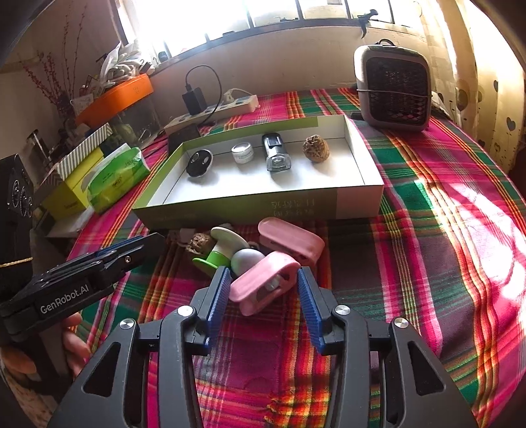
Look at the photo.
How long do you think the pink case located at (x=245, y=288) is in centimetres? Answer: approximately 4.2 centimetres
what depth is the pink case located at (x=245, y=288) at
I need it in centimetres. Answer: approximately 11.6 centimetres
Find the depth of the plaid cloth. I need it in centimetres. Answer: approximately 11.2 centimetres
